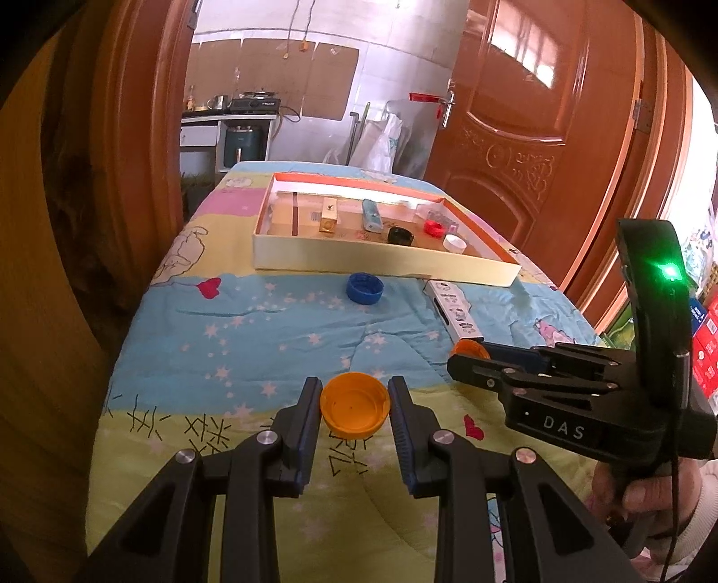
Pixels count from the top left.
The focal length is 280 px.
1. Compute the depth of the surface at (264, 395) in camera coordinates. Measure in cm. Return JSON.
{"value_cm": 14.3}
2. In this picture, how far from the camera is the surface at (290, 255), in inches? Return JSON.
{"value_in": 9.0}
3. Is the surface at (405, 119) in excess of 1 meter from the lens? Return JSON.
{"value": true}
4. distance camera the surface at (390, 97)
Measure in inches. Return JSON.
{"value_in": 67.3}
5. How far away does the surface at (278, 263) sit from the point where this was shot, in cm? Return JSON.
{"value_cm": 23.1}
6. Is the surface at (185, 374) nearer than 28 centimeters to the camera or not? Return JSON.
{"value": true}
